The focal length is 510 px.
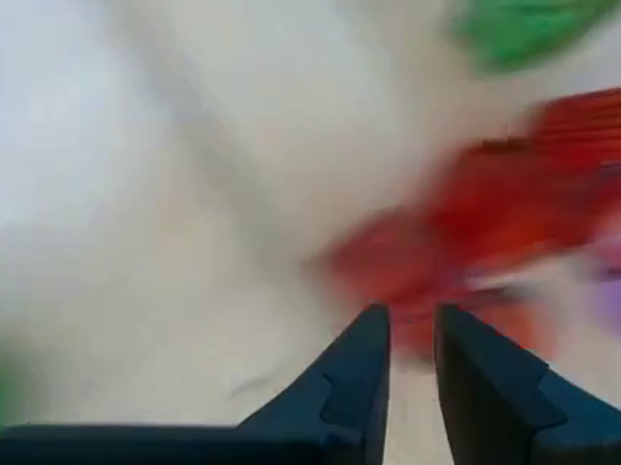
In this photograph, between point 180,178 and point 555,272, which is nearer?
point 180,178

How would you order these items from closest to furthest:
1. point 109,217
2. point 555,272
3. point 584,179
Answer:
point 584,179 < point 109,217 < point 555,272

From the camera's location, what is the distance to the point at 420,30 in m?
0.249

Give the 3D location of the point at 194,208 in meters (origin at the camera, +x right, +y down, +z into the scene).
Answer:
(-0.060, -0.013, 0.275)

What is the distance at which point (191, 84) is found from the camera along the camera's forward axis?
0.229 metres

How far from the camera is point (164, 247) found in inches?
10.80

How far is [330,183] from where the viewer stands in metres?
0.249

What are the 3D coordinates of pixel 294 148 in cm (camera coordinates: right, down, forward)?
(-0.7, -4.0, 24.2)

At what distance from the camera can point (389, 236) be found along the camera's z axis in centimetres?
25.6

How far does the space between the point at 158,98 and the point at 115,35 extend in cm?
3.4

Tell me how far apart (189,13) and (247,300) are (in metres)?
0.149

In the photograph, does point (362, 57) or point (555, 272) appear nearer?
point (362, 57)

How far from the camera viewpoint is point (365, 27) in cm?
24.2

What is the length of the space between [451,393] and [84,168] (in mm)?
226

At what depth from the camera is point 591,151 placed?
0.699 feet

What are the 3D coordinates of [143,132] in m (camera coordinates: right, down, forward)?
(-0.083, -0.050, 0.264)

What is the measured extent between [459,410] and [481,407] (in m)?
0.011

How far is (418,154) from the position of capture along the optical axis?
25.8 centimetres

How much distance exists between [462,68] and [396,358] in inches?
6.18

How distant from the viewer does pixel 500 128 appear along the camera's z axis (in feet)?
0.878

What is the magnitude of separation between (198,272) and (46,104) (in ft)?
0.355

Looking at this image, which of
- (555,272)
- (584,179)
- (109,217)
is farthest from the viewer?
(555,272)
